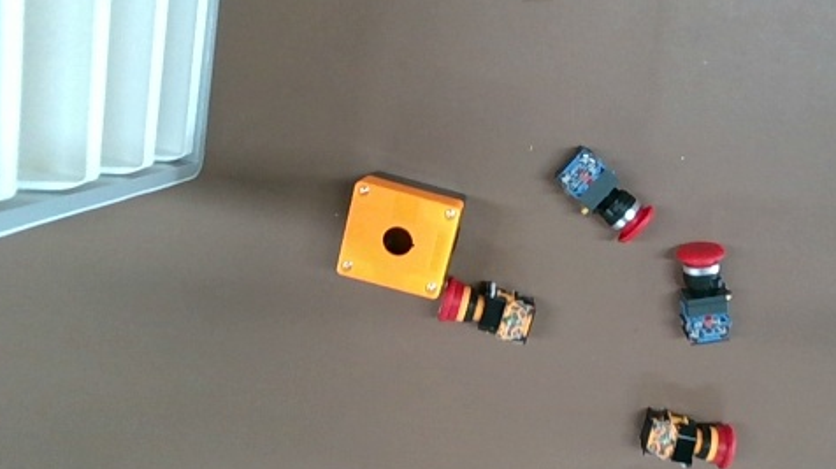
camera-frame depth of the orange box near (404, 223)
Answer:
494 mm
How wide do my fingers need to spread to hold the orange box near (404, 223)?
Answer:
79 mm
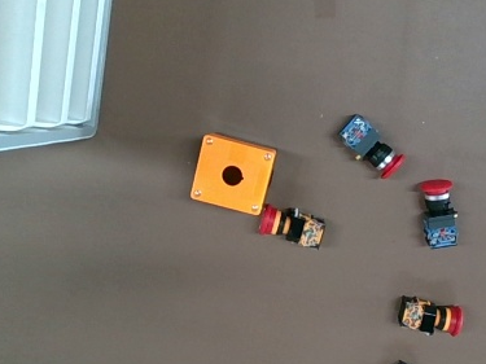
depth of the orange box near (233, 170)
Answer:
547 mm
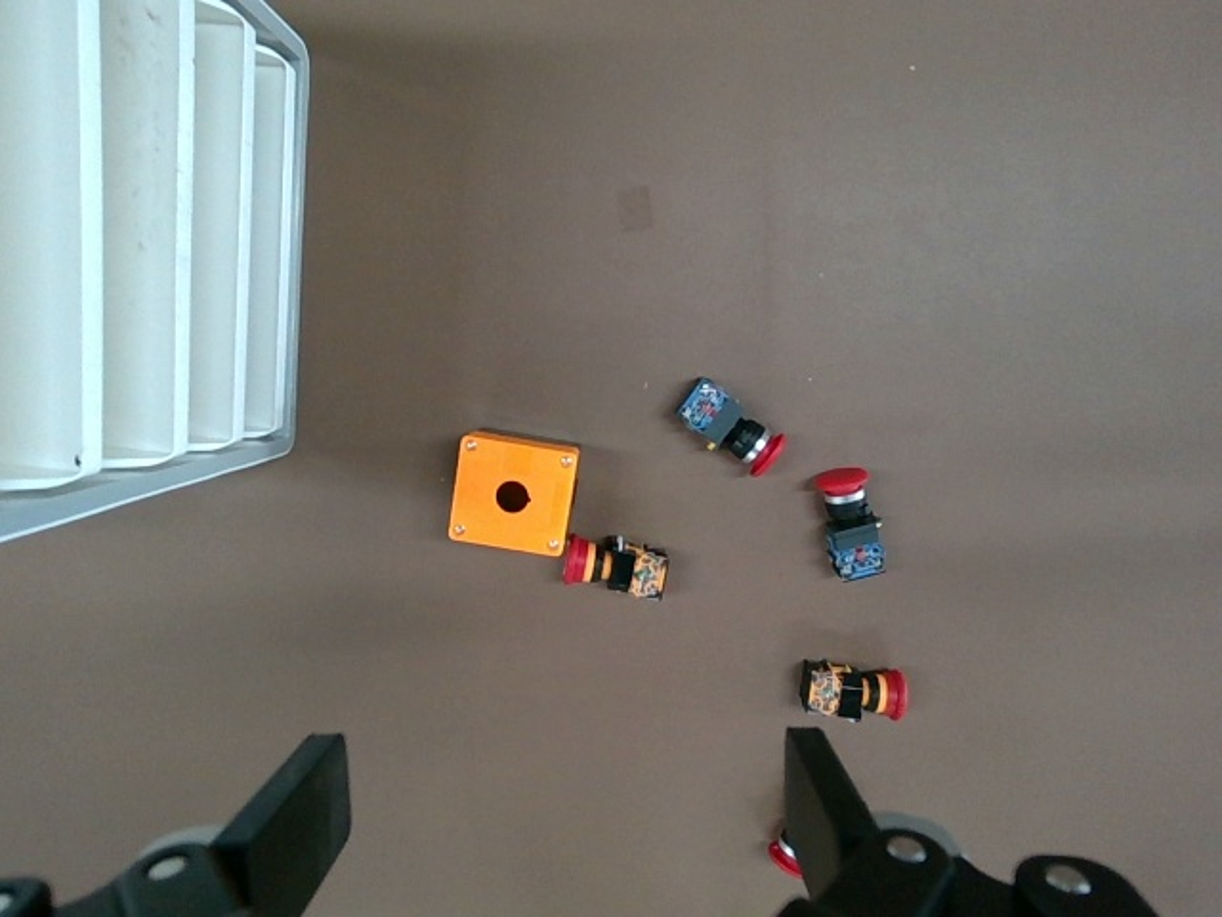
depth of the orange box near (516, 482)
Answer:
500 mm
